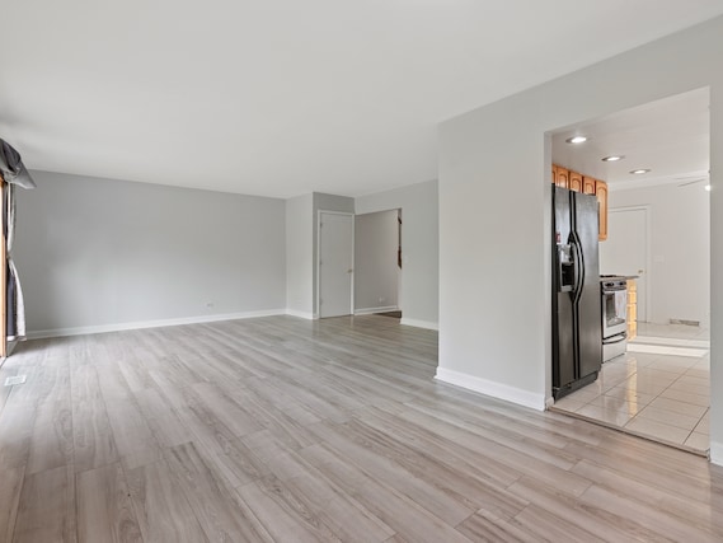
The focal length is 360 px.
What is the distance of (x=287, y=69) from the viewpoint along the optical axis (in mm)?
2501

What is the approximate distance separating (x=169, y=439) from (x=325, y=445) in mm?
1002

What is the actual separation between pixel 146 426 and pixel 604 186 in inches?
223

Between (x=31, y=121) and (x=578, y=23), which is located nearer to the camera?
(x=578, y=23)

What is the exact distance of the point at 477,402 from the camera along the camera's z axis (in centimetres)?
288

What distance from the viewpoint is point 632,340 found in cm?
502

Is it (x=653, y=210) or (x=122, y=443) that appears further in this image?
(x=653, y=210)

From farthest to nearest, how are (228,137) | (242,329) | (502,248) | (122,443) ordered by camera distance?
(242,329), (228,137), (502,248), (122,443)

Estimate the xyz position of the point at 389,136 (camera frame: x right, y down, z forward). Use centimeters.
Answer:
(30, -147, 390)

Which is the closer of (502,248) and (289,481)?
(289,481)

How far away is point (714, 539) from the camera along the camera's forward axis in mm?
1457

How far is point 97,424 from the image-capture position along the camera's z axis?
2.42 m

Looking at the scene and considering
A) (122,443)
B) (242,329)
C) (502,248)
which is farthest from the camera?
(242,329)

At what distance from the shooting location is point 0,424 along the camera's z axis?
2.41 m

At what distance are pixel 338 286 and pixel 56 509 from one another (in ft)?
19.4

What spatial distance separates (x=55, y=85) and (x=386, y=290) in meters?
6.57

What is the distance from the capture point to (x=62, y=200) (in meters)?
5.28

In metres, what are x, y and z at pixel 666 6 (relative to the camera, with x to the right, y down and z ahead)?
(1.61, -1.40, 1.93)

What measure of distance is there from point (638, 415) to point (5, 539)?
11.9 ft

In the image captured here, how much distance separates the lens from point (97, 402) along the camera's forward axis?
110 inches

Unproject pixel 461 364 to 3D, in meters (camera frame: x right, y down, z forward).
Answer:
(0.90, 0.84, 3.25)

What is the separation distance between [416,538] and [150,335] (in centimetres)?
529

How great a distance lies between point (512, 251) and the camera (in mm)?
2883
